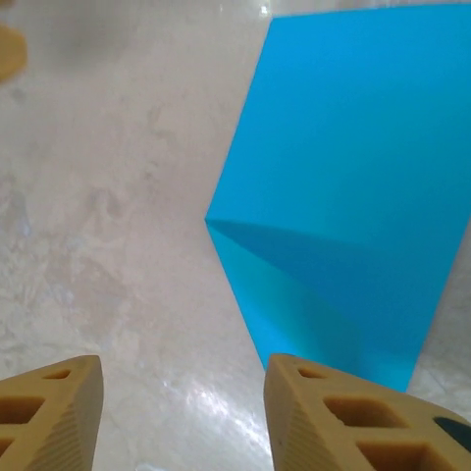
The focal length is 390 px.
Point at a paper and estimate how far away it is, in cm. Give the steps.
Pixel: (361, 176)
Endpoints: (234, 137), (470, 216)
Apparent size = √((470 − 234)² + (216 − 137)²) = 249 px
Real size ≈ 9.8 cm
Distance = focal length × real size ÷ apparent size = 390 × 9.8 ÷ 249 = 15.3 cm
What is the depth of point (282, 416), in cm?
8.1
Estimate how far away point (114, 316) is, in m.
0.212
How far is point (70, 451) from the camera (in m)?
0.071
